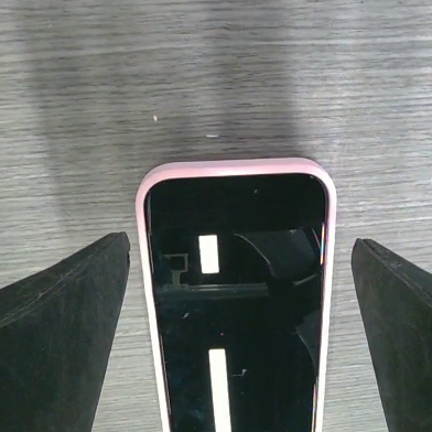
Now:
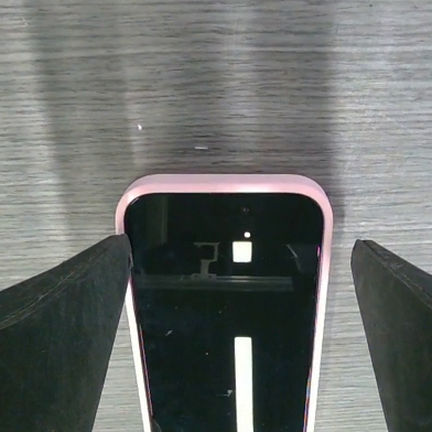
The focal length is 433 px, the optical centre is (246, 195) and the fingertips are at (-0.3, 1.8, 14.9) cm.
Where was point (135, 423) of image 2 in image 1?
[151, 413]
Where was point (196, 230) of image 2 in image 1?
[210, 214]
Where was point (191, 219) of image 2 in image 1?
[205, 203]
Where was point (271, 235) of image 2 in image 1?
[280, 214]
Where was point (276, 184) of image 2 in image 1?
[282, 166]
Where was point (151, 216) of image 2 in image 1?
[168, 201]
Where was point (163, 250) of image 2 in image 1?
[179, 235]
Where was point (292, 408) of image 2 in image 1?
[304, 384]
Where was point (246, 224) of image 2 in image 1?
[257, 205]
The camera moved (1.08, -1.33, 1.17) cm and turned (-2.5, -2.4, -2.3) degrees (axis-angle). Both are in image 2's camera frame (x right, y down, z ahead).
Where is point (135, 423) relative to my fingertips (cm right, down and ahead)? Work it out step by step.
In image 1: (151, 413)
Lens distortion: small
Without the rotation = (151, 413) rotated by (2.5, 2.4, 2.3) degrees = (164, 385)
Disparity in y = 385 - 423 = -38 px
Pixels from centre = 385 - 195 = 190 px
Depth = (focal length × move down - pixels from centre × move ahead) / disparity = (433 × (-1.33) - 190 × 1.17) / (-38) = (-575.89 - 222.3) / (-38) = -798.19 / (-38) = 21.0 cm
Right of the camera ≈ -5.5 cm
Down from the camera ≈ 11.2 cm
From the fingertips = (right, down, depth) - fingertips = (-5.5, 11.2, 21.0) - (-0.3, 1.8, 14.9) = (-5.2, 9.4, 6.1) cm
Between the fingers? no
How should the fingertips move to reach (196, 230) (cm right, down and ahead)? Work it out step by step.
In image 1: (210, 214)
Lens distortion: small
Without the rotation = (210, 214) rotated by (2.5, 2.4, 2.3) degrees = (228, 194)
Disparity in y = 194 - 230 = -36 px
Pixels from centre = 194 - 195 = -1 px
Depth = (focal length × move down - pixels from centre × move ahead) / disparity = (433 × (-1.33) - (-1) × 1.17) / (-36) = (-575.89 - (-1.17)) / (-36) = -574.72 / (-36) = 16.0 cm
Right of the camera = (x - centre x) × depth / focal length = (196 - 246) × 16.0 / 433 = -1.8 cm
Down from the camera = (y - centre y) × depth / focal length = (230 - 195) × 16.0 / 433 = 1.3 cm
From the fingertips = (right, down, depth) - fingertips = (-1.8, 1.3, 16.0) - (-0.3, 1.8, 14.9) = (-1.5, -0.5, 1.1) cm
Between the fingers? maybe
